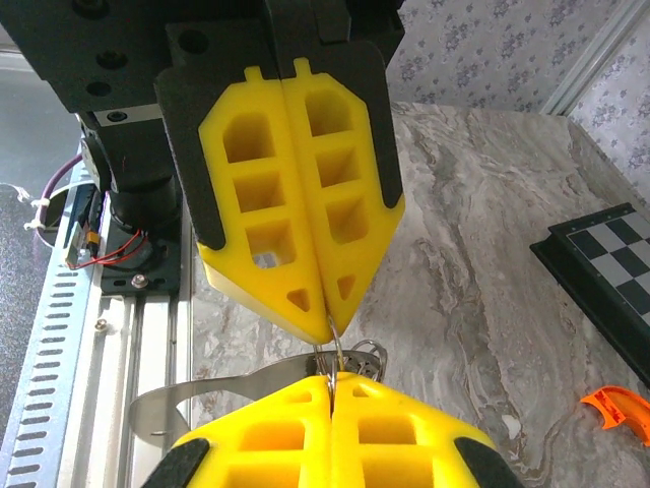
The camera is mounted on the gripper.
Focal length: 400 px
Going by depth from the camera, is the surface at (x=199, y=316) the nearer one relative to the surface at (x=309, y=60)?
No
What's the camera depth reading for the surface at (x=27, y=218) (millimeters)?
About 398 mm
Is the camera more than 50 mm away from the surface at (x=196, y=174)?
Yes
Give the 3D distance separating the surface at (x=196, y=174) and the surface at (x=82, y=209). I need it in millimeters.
About 411 mm
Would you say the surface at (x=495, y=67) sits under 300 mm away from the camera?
No
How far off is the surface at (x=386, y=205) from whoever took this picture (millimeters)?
About 97 mm
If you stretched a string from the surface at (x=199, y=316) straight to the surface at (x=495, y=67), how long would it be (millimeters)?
About 692 mm
